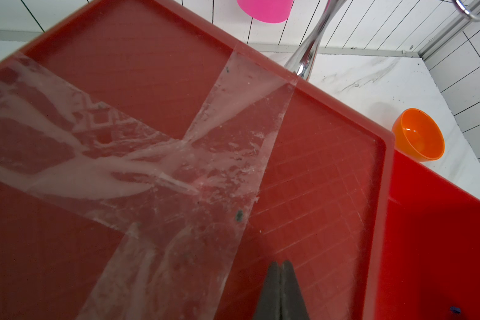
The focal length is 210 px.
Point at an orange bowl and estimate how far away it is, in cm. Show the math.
Location: (418, 135)
Opposite edges: (395, 120), (443, 152)
Size in pixels = √((443 − 395)² + (152 − 120)²) = 58 px
Physical size ≈ 11.7 cm
Depth = focal length × physical size / size in pixels = 210 × 11.7 / 58 = 42.4 cm
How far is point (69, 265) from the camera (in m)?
0.07
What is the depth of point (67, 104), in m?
0.10
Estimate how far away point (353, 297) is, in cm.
9.7
